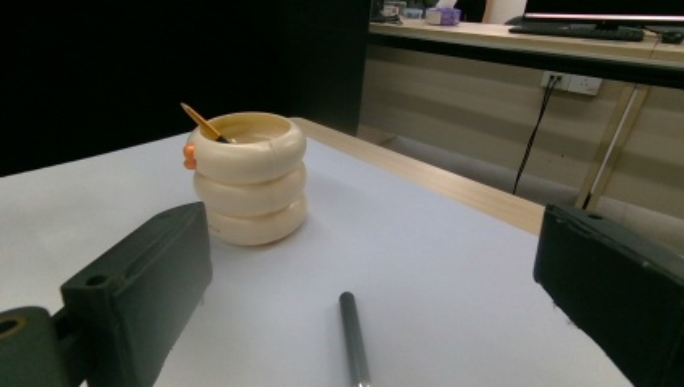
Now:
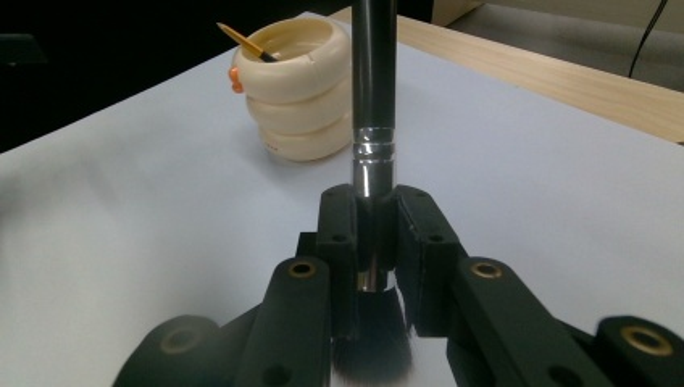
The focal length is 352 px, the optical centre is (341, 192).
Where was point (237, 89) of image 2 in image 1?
[190, 165]
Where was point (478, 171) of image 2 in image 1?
[415, 264]
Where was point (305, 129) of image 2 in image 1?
[253, 212]
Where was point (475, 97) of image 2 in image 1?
[406, 200]
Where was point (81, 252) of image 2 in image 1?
out of view
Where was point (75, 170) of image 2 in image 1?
out of view
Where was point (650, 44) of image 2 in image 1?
[522, 183]
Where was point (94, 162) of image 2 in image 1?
out of view
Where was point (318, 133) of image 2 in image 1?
[265, 217]
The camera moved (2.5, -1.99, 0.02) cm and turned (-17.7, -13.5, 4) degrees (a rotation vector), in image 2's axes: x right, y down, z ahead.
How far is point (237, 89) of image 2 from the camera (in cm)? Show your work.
In image 1: (190, 165)
Lens distortion: small
Corrected for the turn = (190, 165) rotated by (17.7, 13.5, -4) degrees = (269, 63)
Parallax in x = 269 - 237 = 32 px
Pixels from centre = 269 - 341 = -72 px
Depth = (focal length × move right - pixels from centre × move ahead) / parallax = (352 × 2.5 - (-72) × 0.02) / 32 = (880 - (-1.44)) / 32 = 881.44 / 32 = 27.5 cm
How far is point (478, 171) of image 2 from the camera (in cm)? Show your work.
In image 1: (415, 264)
Lens distortion: small
Corrected for the turn = (415, 264) rotated by (17.7, 13.5, -4) degrees = (508, 146)
Parallax in x = 508 - 478 = 30 px
Pixels from centre = 508 - 341 = 167 px
Depth = (focal length × move right - pixels from centre × move ahead) / parallax = (352 × 2.5 - 167 × 0.02) / 30 = (880 - 3.34) / 30 = 876.66 / 30 = 29.2 cm
